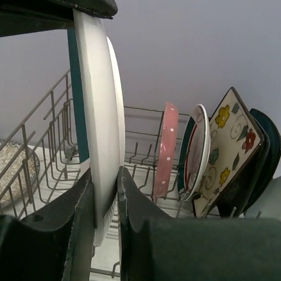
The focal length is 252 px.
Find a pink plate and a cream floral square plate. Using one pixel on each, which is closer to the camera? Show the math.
Pink plate: at (165, 149), depth ≈ 41.9 cm
Cream floral square plate: at (226, 149), depth ≈ 47.0 cm
Comparison: 41.9 < 47.0
Closer: pink plate
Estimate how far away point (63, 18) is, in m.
0.110
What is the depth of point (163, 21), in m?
0.497
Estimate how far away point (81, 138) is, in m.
0.206
